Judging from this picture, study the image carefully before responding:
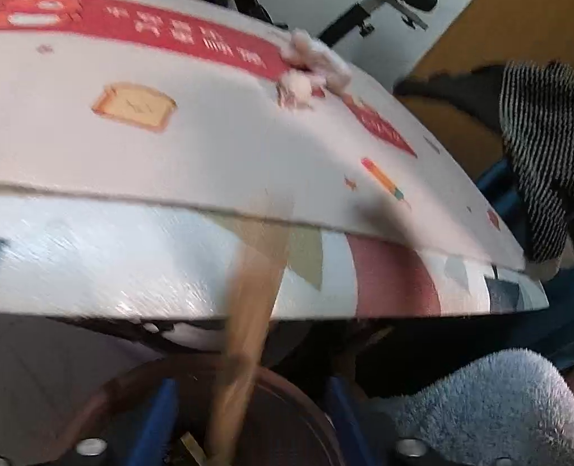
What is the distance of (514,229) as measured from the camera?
602 mm

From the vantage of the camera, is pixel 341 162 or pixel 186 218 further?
pixel 341 162

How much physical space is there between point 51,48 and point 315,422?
1.208 ft

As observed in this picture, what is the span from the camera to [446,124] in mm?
726

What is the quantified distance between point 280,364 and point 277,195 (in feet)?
1.316

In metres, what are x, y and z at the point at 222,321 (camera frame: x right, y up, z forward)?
(-0.025, -0.034, 0.128)

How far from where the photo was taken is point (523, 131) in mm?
125

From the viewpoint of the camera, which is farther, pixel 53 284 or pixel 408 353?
pixel 408 353

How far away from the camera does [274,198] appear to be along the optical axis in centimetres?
17.0

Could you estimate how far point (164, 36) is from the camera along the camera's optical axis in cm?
26.5

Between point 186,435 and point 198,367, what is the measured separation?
6.26 inches

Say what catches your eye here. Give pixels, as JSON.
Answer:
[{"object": "paper chopstick sleeve", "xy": [246, 362]}]

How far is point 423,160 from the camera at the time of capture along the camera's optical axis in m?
0.399

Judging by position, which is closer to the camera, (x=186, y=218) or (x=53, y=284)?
(x=53, y=284)

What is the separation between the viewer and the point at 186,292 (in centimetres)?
11.8

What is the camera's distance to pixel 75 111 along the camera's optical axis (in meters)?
0.138

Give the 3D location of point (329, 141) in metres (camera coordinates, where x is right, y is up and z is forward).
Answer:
(0.034, 0.071, 0.260)

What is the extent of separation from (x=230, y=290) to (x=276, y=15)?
57.08 inches
